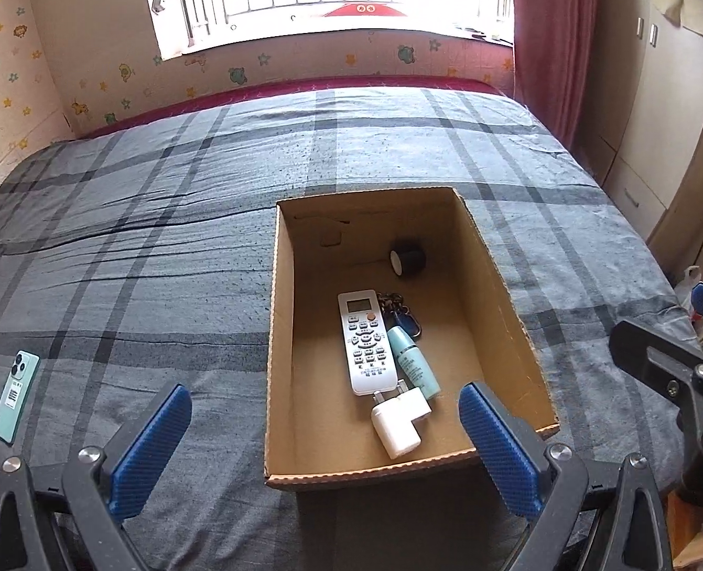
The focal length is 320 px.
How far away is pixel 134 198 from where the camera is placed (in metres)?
0.594

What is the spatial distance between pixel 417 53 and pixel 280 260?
1248 millimetres

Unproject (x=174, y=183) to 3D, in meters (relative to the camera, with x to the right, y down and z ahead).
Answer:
(-0.392, -0.234, 0.619)

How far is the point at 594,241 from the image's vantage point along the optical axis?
47.1 cm

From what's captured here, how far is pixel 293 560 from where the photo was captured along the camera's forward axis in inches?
8.35

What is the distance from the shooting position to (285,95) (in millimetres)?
859

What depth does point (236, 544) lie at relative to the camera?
0.216m

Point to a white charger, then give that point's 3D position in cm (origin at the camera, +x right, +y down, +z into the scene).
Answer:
(399, 424), at (4.5, 12.5, 27.0)

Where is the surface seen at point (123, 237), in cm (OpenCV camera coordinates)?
(-44.3, -9.9, 51.2)

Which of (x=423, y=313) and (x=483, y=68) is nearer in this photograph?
(x=423, y=313)

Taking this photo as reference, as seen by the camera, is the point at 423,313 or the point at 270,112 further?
the point at 270,112

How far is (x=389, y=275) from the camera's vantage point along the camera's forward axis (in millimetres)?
431

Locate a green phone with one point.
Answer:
(13, 396)

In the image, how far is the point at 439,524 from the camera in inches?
9.26

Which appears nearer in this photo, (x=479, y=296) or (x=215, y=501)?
(x=215, y=501)

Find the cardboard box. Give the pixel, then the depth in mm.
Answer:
(474, 283), 347 mm

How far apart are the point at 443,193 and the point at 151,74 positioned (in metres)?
1.420

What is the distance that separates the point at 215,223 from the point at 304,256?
0.700 feet

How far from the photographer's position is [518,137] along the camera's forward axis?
0.709 metres

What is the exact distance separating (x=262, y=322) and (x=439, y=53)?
1.314 m
